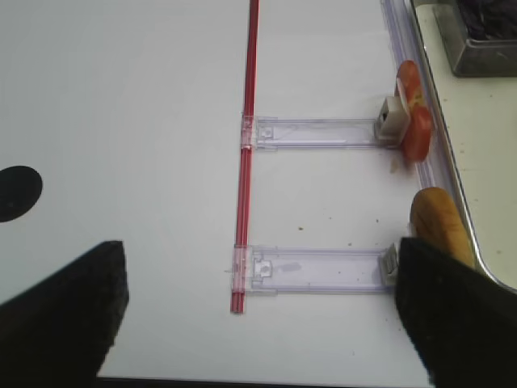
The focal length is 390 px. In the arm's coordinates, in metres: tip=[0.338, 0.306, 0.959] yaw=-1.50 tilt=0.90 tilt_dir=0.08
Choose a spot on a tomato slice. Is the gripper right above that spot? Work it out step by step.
Tomato slice: at (415, 145)
Spot straight below the gripper: (262, 349)
Gap right in the image: about 0.128 m
Gap up in the image: about 0.149 m
Image right, in the arm's axes = (cos(yaw), sin(yaw)) = (cos(-1.50), sin(-1.50)) = (0.071, -0.997)
Image up, in the arm's axes = (-sin(yaw), cos(yaw)) = (0.997, 0.071)
Move = gap right * image right + gap up * image up = 0.128 * (0.071, -0.997) + 0.149 * (0.997, 0.071) = (0.158, -0.117) m
Goal = tip + move = (0.338, 0.306) + (0.158, -0.117) = (0.496, 0.189) m
Length of the move = sqrt(0.158^2 + (-0.117)^2) = 0.197 m
Lined up (within 0.02 m)? 0.197 >= 0.02, so no
